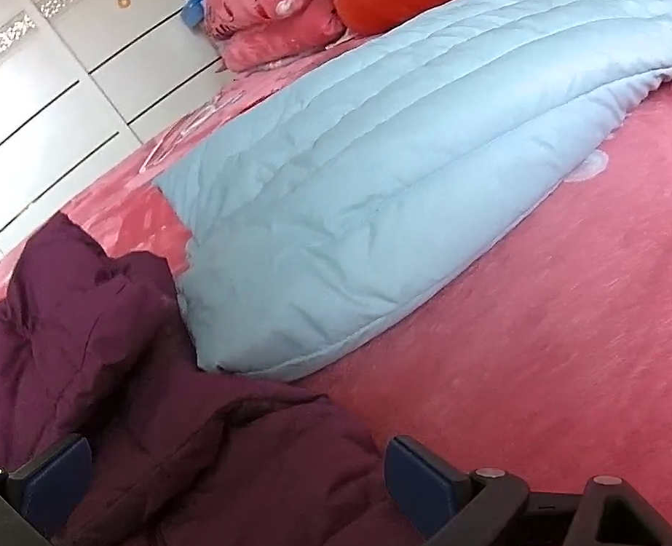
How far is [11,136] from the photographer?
1982mm

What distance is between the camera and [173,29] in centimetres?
211.5

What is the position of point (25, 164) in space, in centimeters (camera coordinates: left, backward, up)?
(131.2, -203.9, 50.1)

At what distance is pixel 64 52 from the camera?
6.458 feet

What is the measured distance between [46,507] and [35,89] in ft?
7.785

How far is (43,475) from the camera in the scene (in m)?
0.096

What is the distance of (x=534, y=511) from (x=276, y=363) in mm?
184

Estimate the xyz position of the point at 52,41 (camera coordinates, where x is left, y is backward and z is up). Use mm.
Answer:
(1153, -1932, 1018)

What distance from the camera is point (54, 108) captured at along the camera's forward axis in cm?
202.1

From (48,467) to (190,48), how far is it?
2.378 m

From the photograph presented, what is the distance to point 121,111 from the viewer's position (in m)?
2.141

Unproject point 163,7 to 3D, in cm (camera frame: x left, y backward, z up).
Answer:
(70.1, -207.2, 116.7)

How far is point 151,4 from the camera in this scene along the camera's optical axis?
2.046 meters

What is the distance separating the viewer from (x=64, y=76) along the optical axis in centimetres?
199.6

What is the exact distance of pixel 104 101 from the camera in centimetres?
209.5

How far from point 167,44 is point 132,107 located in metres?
0.318
